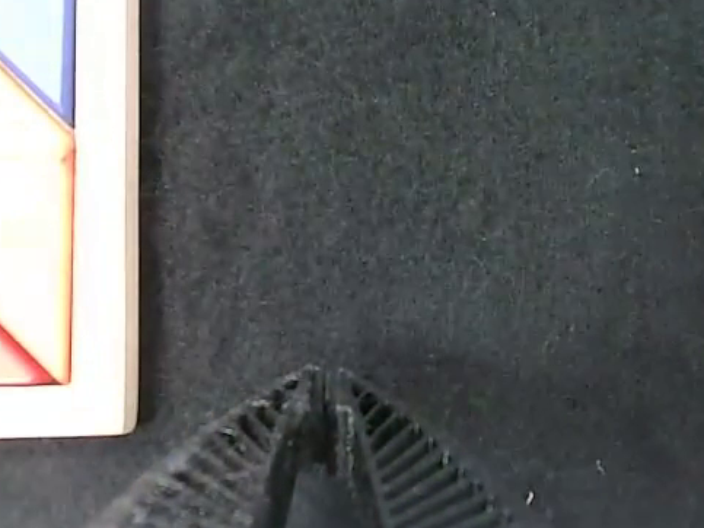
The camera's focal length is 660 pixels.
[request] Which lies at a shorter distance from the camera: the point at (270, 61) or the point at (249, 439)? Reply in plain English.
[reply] The point at (249, 439) is closer.
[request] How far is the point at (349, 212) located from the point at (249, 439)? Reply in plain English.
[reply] It comes to 5.4 cm.
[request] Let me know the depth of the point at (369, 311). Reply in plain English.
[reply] Around 13.7 cm.
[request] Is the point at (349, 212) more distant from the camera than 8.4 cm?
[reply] yes
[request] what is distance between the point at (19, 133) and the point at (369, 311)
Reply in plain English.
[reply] Estimated: 8.0 cm.
